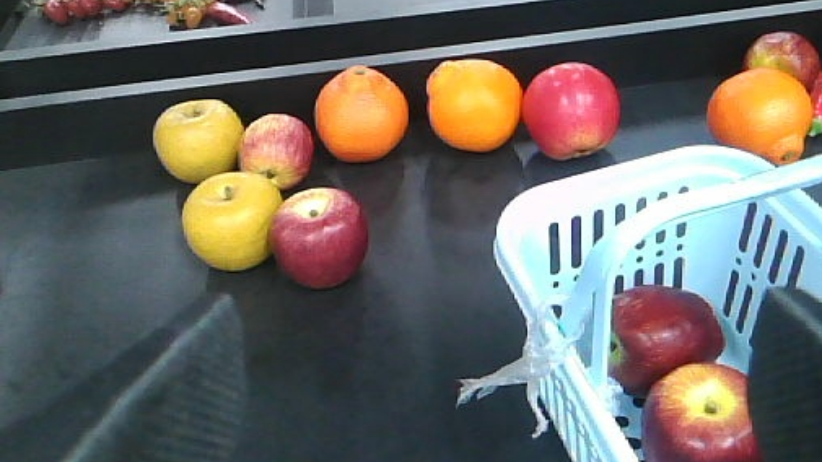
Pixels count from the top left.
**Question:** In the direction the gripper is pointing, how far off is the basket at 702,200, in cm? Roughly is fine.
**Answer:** 23

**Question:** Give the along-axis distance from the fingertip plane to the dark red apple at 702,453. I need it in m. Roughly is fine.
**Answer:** 0.26

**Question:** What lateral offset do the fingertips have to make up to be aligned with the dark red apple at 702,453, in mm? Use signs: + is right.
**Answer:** 116

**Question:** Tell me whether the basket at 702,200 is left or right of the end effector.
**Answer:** right

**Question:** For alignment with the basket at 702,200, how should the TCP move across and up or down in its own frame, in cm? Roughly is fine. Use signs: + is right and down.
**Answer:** (9, 9)

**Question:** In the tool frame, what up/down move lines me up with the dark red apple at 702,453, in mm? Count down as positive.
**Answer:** 260

